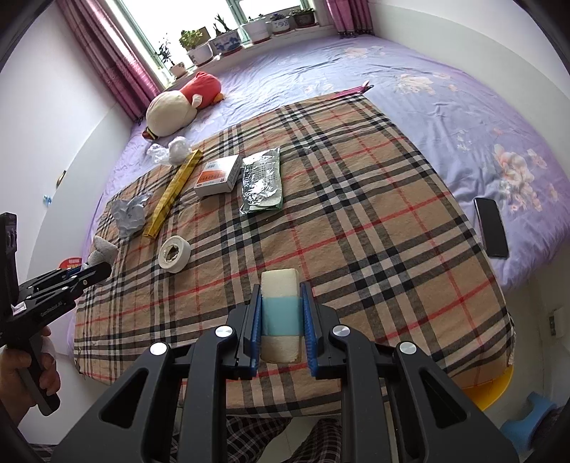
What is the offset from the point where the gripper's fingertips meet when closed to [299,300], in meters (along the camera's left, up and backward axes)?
(-0.006, 0.004, 0.025)

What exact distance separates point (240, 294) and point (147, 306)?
124 millimetres

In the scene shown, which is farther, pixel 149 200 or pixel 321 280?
pixel 149 200

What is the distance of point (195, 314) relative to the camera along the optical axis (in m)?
0.178

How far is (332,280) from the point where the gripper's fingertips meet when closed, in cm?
4.5

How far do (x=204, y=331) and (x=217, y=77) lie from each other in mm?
1797

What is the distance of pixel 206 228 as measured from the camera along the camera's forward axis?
22.7 cm

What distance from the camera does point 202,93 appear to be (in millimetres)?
981

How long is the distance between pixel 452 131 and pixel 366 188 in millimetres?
639

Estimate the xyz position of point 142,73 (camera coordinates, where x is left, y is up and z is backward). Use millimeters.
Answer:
(1118, 1268, -1090)

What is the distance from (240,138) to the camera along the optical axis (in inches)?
12.04

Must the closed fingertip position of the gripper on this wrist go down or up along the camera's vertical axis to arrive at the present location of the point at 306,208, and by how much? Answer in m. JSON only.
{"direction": "up", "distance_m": 0.060}

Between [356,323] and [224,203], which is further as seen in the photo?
[224,203]

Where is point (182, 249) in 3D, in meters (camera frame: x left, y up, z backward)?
(0.104, -0.015, -0.207)

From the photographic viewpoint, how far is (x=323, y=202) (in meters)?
0.195

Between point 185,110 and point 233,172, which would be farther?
point 185,110

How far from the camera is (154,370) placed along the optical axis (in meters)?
0.052

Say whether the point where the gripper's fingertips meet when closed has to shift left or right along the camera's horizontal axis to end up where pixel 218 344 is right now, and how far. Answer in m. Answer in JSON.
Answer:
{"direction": "left", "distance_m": 0.025}

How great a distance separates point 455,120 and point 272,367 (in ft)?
2.854

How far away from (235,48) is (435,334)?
6.363ft

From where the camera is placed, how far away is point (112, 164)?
109.6 centimetres

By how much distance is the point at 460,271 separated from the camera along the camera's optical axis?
0.407 feet

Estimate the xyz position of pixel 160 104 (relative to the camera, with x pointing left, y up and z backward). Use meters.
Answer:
(0.677, 0.712, -0.896)

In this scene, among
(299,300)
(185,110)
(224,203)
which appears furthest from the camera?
(185,110)

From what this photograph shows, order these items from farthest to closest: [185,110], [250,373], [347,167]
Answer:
1. [185,110]
2. [347,167]
3. [250,373]

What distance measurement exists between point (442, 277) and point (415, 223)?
5.0 cm

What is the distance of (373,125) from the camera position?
23.0 cm
